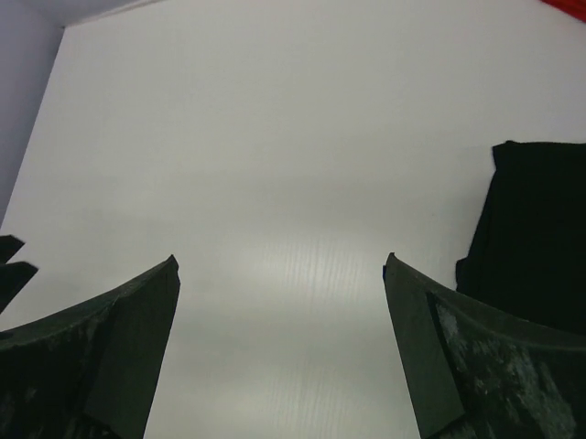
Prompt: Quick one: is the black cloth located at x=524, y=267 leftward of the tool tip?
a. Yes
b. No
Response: b. No

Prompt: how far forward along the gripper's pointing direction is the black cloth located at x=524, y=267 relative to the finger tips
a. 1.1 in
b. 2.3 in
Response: b. 2.3 in

